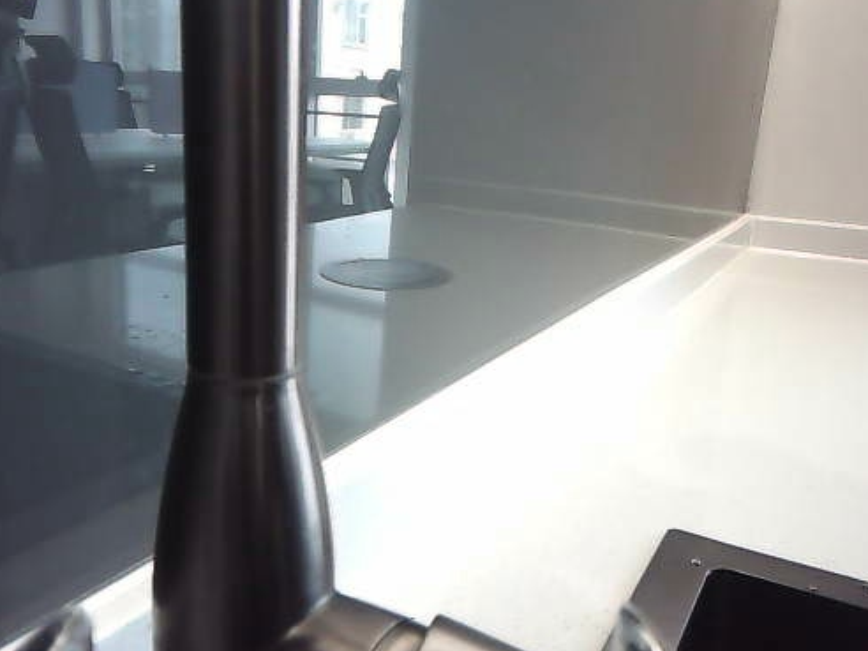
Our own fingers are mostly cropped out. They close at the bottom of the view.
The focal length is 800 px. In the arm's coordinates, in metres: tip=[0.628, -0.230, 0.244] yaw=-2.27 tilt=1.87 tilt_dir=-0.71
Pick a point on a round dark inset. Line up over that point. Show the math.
Round dark inset: at (369, 272)
Spot straight below the gripper: below the picture
Offset right in the picture ≈ -0.018 m
Offset up in the picture ≈ 0.273 m
Picture right, in the arm's axes = (cos(yaw), sin(yaw)) = (cos(-2.27), sin(-2.27)) = (-0.644, -0.765)
Picture up, in the arm's axes = (-sin(yaw), cos(yaw)) = (0.765, -0.644)
Move = offset right · picture right + offset up · picture up = -0.018 · (-0.644, -0.765) + 0.273 · (0.765, -0.644) = (0.220, -0.162) m
Target = tip + move = (0.628, -0.230) + (0.220, -0.162) = (0.848, -0.392) m
Distance to move = √(0.220² + (-0.162)²) = 0.273 m
Lined up to begin with (within 0.02 m)? 0.273 ≥ 0.02, so no
